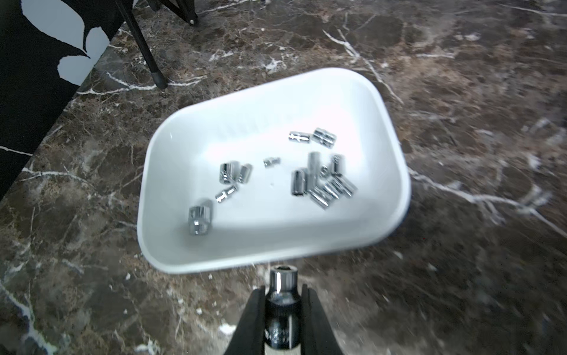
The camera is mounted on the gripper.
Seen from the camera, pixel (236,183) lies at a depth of 25.3 centimetres.
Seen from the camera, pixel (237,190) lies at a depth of 25.0 centimetres.
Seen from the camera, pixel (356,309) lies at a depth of 19.0 centimetres.
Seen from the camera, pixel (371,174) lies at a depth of 21.4 centimetres.
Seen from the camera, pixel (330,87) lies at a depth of 21.2 centimetres.
